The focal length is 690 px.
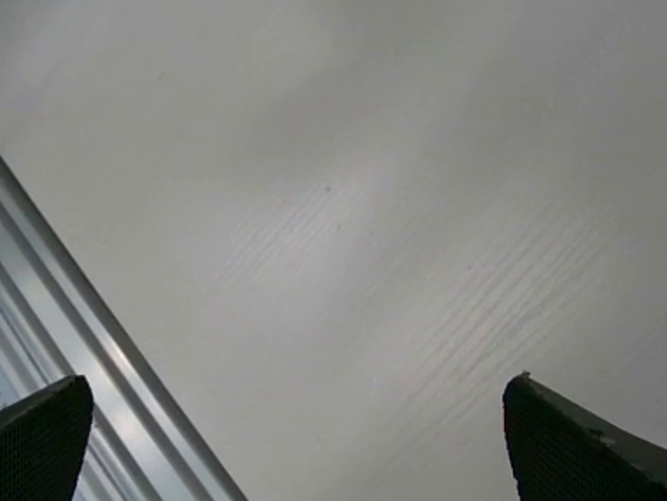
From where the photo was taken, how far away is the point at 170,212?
0.42m

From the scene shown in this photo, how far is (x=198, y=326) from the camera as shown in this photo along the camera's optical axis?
1.311 ft

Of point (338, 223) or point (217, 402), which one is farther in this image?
point (217, 402)

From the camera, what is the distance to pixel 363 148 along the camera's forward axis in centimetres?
36.3

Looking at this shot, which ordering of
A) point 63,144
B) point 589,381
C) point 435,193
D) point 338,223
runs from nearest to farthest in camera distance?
point 589,381
point 435,193
point 338,223
point 63,144

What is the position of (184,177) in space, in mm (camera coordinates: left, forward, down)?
(90, 415, -43)

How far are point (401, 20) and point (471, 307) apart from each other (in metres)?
0.15

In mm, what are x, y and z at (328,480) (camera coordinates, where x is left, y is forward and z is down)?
(3, 353, 121)

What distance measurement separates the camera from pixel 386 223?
13.92 inches

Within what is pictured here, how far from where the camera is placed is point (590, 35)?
31.7cm

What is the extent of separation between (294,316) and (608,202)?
0.17 m

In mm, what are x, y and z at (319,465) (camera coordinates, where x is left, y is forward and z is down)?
(7, 357, 114)

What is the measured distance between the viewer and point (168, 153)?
422 millimetres

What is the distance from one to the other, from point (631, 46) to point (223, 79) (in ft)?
0.72

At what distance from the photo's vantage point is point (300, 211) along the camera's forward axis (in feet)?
1.24

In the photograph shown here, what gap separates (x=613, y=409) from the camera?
11.68 inches

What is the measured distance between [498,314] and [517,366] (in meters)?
0.03

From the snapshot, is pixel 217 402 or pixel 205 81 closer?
pixel 217 402

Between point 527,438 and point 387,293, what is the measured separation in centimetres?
21.5

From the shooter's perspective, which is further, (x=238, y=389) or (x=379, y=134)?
(x=238, y=389)

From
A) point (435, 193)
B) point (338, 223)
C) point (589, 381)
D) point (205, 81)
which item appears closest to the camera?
point (589, 381)

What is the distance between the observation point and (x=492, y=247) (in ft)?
1.07

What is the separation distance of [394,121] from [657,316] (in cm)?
15.5
